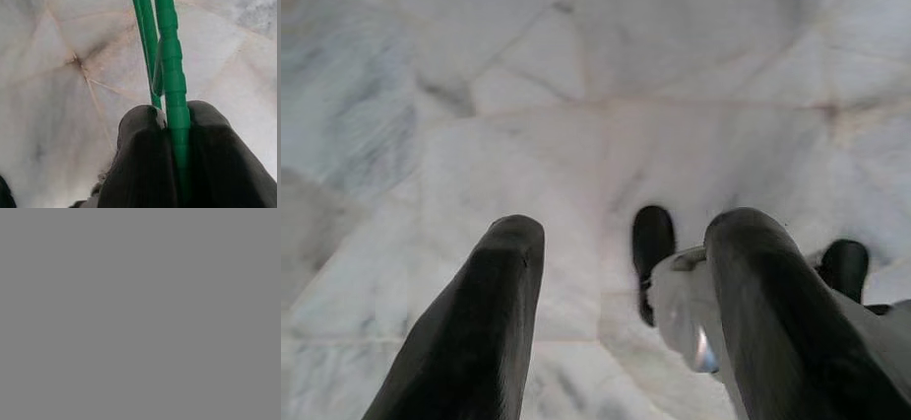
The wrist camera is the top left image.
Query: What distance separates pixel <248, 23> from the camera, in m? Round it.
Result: About 0.63 metres.
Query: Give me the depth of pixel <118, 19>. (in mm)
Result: It's about 637 millimetres away.
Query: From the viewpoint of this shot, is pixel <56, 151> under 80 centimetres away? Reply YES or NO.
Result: YES
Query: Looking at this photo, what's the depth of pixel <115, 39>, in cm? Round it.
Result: Its depth is about 64 centimetres.
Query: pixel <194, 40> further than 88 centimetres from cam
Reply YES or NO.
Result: NO
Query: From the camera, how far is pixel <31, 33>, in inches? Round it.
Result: Estimated at 25 inches.
